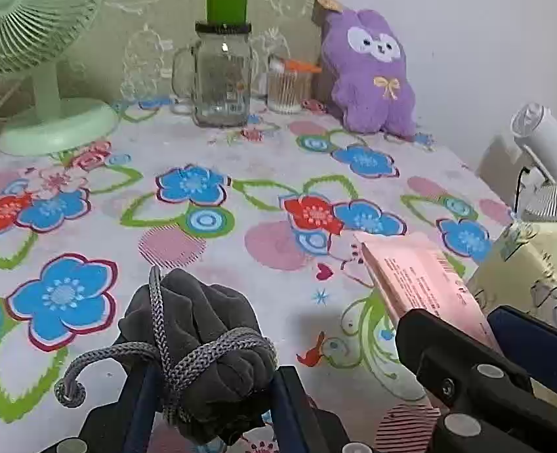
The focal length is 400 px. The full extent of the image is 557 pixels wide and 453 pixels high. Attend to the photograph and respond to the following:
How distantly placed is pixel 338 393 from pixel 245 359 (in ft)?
0.44

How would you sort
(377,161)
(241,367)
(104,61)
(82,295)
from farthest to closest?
(104,61)
(377,161)
(82,295)
(241,367)

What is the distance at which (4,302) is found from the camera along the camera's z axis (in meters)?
0.24

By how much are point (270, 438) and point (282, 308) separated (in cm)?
9.8

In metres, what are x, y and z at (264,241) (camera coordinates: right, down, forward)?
(-0.011, 0.012, 0.335)

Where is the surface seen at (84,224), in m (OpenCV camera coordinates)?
(-0.170, -0.005, 0.328)

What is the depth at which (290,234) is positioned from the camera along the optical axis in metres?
0.35

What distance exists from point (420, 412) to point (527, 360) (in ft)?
0.39

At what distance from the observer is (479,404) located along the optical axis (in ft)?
0.23

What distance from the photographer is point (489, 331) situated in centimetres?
13.4

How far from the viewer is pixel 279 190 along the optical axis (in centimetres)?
40.6

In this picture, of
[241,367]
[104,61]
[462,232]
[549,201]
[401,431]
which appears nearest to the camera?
[241,367]

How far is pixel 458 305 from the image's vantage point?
141 millimetres

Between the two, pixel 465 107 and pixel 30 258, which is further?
pixel 465 107

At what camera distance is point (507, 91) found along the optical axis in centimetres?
77.0

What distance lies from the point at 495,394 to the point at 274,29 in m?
0.65

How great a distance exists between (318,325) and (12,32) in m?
0.40

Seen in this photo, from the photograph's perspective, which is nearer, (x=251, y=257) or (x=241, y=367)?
(x=241, y=367)

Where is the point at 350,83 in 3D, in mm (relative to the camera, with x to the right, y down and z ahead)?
(110, -209, 562)

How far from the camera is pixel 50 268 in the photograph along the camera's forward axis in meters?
0.28

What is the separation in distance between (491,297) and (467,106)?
684mm

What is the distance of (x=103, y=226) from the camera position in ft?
1.07
